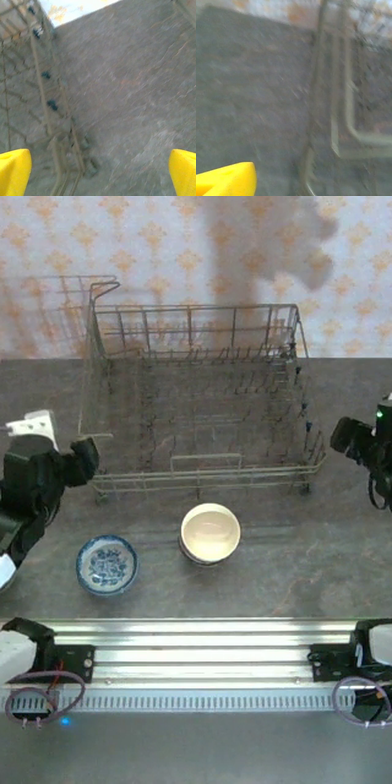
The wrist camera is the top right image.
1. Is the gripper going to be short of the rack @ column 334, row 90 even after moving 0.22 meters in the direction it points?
yep
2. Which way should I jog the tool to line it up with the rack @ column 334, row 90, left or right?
My answer: right.
